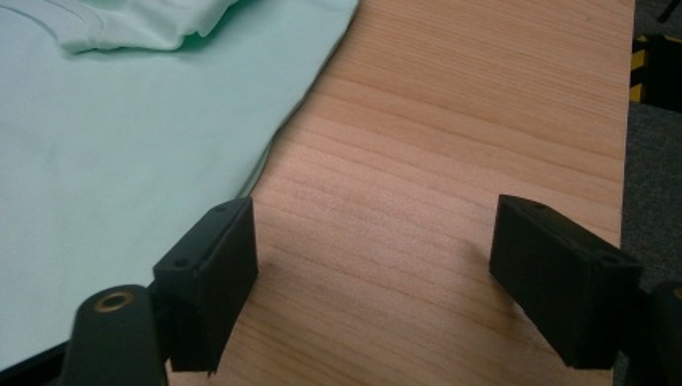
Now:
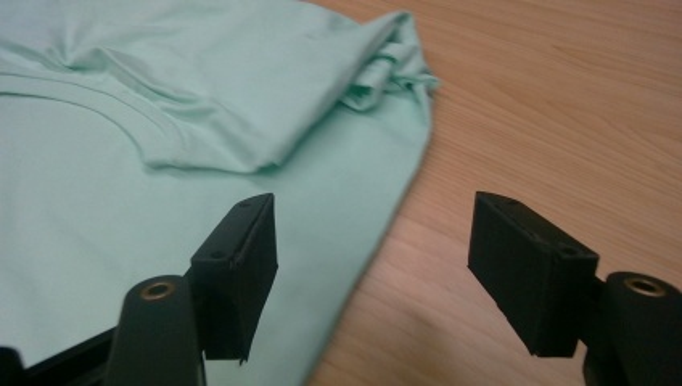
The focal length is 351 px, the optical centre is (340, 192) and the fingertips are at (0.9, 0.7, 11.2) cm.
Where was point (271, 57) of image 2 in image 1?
out of view
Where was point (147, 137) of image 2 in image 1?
[64, 26]
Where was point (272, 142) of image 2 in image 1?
[195, 10]
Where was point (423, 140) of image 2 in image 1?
[353, 7]
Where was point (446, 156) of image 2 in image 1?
[377, 24]
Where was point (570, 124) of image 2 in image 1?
out of view
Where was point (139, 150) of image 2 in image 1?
[54, 37]
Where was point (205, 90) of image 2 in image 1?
out of view
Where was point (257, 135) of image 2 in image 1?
[178, 7]
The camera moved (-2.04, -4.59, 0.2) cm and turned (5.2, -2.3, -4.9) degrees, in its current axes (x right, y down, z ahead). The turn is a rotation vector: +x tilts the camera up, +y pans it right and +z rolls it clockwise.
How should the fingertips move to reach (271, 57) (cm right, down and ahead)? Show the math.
Same point in image 1: out of view, so can't triangulate
Depth ≈ 20.8 cm
Right of the camera = (x − centre x) × depth / focal length = (271 − 340) × 20.8 / 351 = -4.1 cm
Down from the camera = (y − centre y) × depth / focal length = (57 − 192) × 20.8 / 351 = -8.0 cm
From the fingertips = (right, down, depth) − fingertips = (-4.1, -8.0, 20.8) − (0.9, 0.7, 11.2) = (-5.0, -8.7, 9.6) cm
If I closed now, would that point be between the fingertips? no
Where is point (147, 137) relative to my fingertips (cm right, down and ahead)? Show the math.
Same point in image 1: (64, 26)
Lens distortion: small
With the camera's turn undone = (64, 26) rotated by (-5.2, 2.3, 4.9) degrees = (109, 47)
Parallax in y = 47 − 137 = -90 px
Pixels from centre = 47 − 192 = -145 px
Depth = (focal length × move down − pixels from centre × move ahead) / parallax = (351 × (-4.59) − (-145) × 0.2) / (-90) = (-1611.09 − (-29)) / (-90) = -1582.09 / (-90) = 17.6 cm
Right of the camera = (x − centre x) × depth / focal length = (147 − 340) × 17.6 / 351 = -9.7 cm
Down from the camera = (y − centre y) × depth / focal length = (137 − 192) × 17.6 / 351 = -2.8 cm
From the fingertips = (right, down, depth) − fingertips = (-9.7, -2.8, 17.6) − (0.9, 0.7, 11.2) = (-10.6, -3.5, 6.4) cm
If I closed now, would that point be between the fingertips? no
